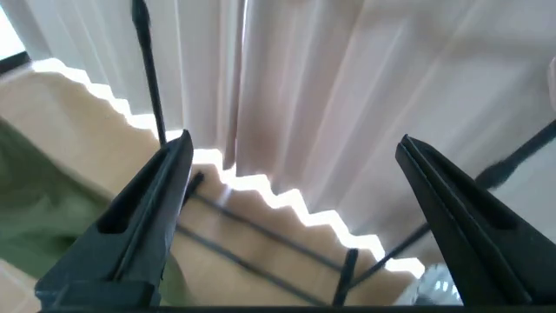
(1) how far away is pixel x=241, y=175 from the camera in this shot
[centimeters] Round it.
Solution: 126 centimeters
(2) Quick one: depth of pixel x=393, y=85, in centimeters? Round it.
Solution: 70 centimeters
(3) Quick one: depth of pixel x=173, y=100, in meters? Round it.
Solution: 1.13 meters
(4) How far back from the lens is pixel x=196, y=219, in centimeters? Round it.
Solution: 112 centimeters
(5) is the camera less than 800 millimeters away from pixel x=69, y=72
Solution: no
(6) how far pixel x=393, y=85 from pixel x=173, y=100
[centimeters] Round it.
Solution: 83 centimeters
